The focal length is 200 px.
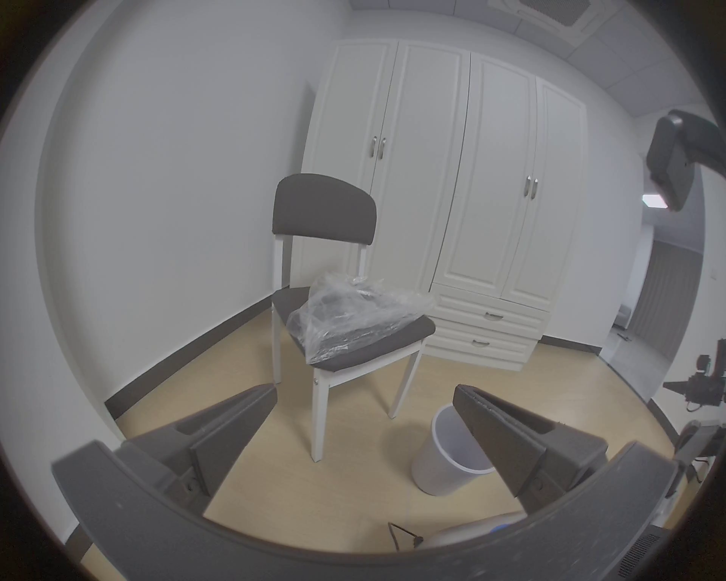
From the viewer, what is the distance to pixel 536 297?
2.880 ft

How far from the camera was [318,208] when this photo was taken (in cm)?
58.1

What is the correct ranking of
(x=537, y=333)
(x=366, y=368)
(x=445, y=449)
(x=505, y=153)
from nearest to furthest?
1. (x=366, y=368)
2. (x=445, y=449)
3. (x=505, y=153)
4. (x=537, y=333)

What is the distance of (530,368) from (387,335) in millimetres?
1387

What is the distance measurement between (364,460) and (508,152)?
4.679ft

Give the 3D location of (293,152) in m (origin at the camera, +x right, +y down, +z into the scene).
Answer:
(-0.455, -0.909, 1.077)

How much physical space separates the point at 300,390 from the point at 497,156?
55.10 inches

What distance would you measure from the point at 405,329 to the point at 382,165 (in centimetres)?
79.2

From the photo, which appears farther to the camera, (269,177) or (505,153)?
(269,177)

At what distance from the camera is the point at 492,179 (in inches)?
29.93

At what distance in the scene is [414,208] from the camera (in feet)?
2.911

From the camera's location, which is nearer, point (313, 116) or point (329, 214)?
point (329, 214)

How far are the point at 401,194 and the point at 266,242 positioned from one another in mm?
838

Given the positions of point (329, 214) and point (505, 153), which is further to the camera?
point (505, 153)

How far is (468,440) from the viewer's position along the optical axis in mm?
483

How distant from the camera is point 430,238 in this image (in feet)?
3.005

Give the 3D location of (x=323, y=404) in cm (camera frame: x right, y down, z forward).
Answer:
(-8.6, 24.8, 38.7)

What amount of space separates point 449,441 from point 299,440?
0.503 meters

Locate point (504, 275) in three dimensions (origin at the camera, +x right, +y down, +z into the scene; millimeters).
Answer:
(745, -84, 890)

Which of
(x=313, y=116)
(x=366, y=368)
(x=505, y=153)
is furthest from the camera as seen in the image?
(x=313, y=116)

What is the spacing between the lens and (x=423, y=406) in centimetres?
75.9

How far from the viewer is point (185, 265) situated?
61.6cm

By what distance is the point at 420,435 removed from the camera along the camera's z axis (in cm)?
61.6
